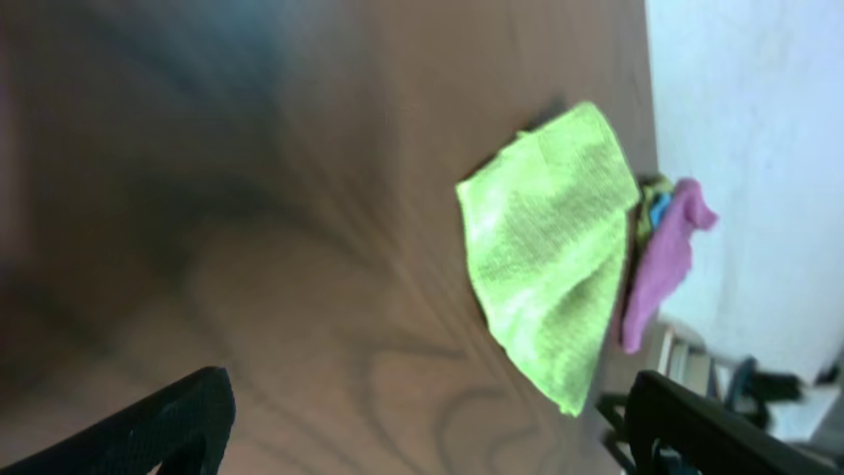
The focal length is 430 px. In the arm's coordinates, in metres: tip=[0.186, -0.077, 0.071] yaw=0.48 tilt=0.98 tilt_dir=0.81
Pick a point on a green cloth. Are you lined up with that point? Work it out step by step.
Green cloth: pixel (549, 197)
Where the gripper would land if lowered straight down: (220, 311)
Gap right in the image ≈ 0.224 m
Gap up in the image ≈ 0.025 m
Image right, in the arm's axes = (cos(yaw), sin(yaw)) = (cos(0.48), sin(0.48)) = (0.887, 0.462)
Image up, in the arm's axes = (-sin(yaw), cos(yaw)) = (-0.462, 0.887)
Move = gap right · image right + gap up · image up = 0.224 · (0.887, 0.462) + 0.025 · (-0.462, 0.887) = (0.187, 0.126) m
New position = tip + move = (0.186, -0.077) + (0.187, 0.126) = (0.373, 0.049) m
Length of the move = √(0.187² + 0.126²) = 0.225 m
Lined up (within 0.02 m)? 0.225 ≥ 0.02, so no
